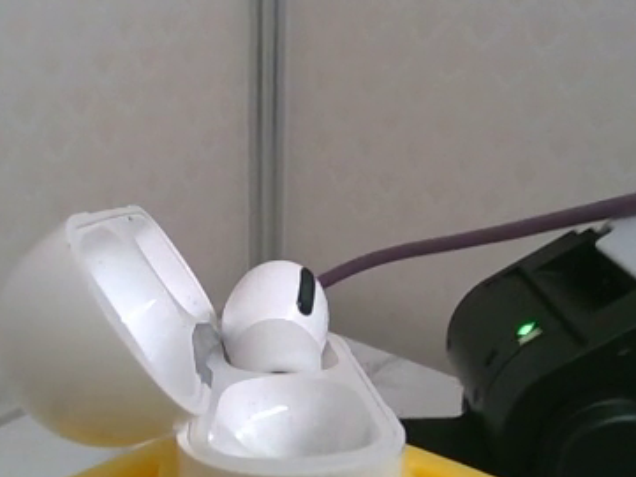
> Need depth of the surface at (275, 446) from the camera. (Unit: mm) Reply in plain English.
The surface at (275, 446) is at a depth of 68 millimetres.
> What's the distance from my viewpoint to the surface at (441, 159) in mm? Reply in plain English.
The estimated depth of the surface at (441, 159) from the camera is 812 millimetres.
> dist the surface at (455, 155) to the surface at (441, 159) in mm? Reply in plain English.
Measured point to point, the surface at (455, 155) and the surface at (441, 159) are 18 millimetres apart.
